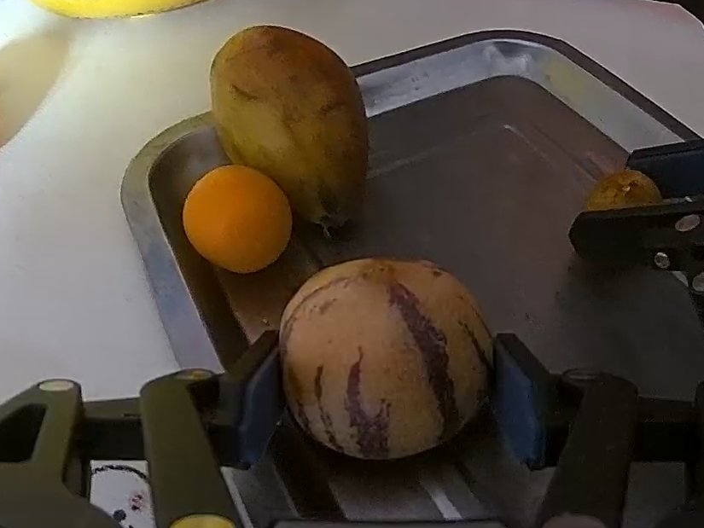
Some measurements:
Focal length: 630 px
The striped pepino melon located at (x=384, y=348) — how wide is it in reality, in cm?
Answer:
Around 4.5 cm, I'd say.
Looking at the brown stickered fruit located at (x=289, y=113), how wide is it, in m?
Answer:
Something like 0.047 m.
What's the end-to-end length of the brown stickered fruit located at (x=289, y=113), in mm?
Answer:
It's 67 mm long.
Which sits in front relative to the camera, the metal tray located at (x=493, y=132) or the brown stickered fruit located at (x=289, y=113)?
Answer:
The brown stickered fruit, it seems.
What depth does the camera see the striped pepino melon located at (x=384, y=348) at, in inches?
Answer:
Approximately 4.8 in.
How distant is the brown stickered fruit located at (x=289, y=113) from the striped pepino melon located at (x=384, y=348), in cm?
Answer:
That's roughly 9.8 cm.
